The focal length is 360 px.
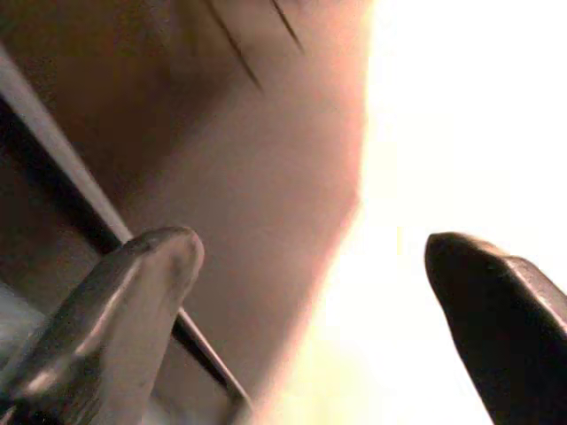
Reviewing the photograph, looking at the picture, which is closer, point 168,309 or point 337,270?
point 168,309

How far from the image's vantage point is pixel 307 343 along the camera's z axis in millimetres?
813

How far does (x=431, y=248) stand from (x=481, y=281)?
0.022 meters

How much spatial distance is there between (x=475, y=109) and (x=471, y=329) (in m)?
0.861

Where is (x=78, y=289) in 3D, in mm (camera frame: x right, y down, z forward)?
(-36, 14, 64)

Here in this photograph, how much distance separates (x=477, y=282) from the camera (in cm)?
7.7

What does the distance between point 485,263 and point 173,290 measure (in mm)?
71

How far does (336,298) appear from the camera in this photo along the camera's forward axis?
852 mm

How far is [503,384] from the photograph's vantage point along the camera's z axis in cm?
7.1

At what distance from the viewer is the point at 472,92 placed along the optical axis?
0.796 metres

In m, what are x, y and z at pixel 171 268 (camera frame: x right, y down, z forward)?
(-0.026, 0.014, 0.083)

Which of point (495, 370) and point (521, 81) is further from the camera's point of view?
point (521, 81)

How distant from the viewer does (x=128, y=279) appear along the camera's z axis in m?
0.066

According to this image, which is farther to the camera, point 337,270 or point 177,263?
point 337,270

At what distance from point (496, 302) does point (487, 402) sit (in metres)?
0.022

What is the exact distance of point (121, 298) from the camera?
6.3 cm

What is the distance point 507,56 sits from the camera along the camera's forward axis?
0.781 metres

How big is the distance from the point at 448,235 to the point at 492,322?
2.4 centimetres

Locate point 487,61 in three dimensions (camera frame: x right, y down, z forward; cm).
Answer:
(45.5, -32.4, 78.4)

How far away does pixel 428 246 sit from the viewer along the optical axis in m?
0.098
